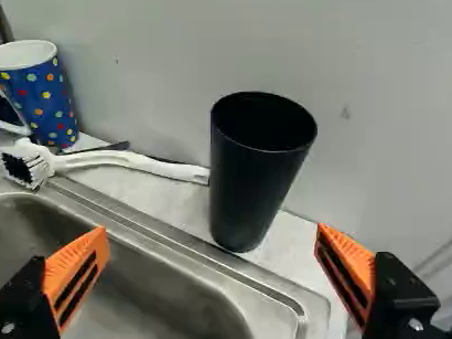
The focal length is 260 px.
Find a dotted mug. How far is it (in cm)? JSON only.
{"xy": [25, 67], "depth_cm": 32.1}
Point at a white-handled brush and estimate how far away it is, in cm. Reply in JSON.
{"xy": [30, 163], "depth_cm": 33.8}
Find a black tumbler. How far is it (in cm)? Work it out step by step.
Position in the image: (262, 134)
Edge pixels: (262, 239), (264, 93)
Span in pixels = √((264 − 262)² + (239 − 93)²) = 146 px
True span ≈ 15.9 cm
Distance = focal length × true span ÷ span in pixels = 260 × 15.9 ÷ 146 = 28.3 cm
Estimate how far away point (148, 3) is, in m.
0.271
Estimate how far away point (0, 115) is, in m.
0.390
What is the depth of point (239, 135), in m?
0.272
